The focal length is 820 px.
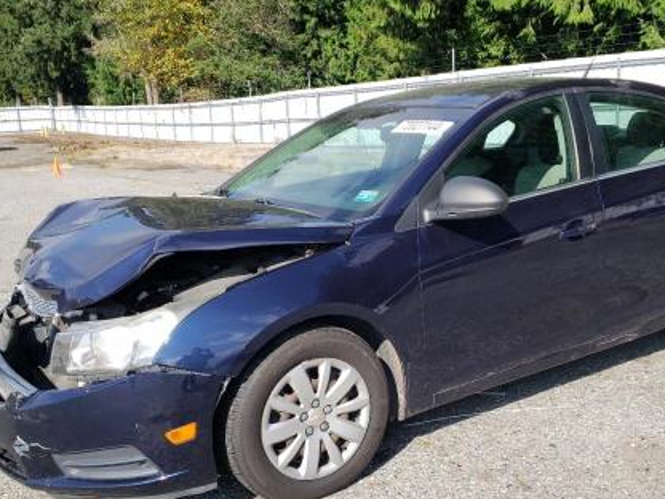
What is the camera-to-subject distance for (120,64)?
52.6 meters

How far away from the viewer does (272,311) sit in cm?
309

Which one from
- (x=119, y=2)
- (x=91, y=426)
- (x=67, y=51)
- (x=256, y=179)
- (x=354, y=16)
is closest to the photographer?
(x=91, y=426)

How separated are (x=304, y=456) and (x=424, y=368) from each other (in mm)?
668

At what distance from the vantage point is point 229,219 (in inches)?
141

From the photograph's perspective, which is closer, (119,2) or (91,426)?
(91,426)

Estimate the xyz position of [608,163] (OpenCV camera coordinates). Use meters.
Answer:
(1.43, -0.44, 4.16)

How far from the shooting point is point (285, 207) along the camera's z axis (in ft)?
12.9

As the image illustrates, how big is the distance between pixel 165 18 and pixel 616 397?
44.7 metres

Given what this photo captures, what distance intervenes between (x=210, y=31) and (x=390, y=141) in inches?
1692

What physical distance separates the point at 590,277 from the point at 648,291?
0.51 m

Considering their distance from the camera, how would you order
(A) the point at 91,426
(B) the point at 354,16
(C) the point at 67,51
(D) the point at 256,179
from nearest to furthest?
(A) the point at 91,426, (D) the point at 256,179, (B) the point at 354,16, (C) the point at 67,51

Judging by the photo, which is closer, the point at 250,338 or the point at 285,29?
the point at 250,338

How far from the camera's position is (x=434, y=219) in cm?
350

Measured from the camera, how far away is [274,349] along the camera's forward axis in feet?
10.3

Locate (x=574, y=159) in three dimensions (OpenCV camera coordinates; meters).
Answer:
(1.22, -0.45, 4.06)

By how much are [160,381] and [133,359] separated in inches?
5.5

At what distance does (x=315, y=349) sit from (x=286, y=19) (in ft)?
117

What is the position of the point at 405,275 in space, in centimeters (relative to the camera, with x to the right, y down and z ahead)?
(31, 11, 344)

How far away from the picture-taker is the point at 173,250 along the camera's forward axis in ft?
10.2

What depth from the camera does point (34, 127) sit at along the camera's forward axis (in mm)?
63491

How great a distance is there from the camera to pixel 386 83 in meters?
26.1

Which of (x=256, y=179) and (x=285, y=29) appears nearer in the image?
(x=256, y=179)
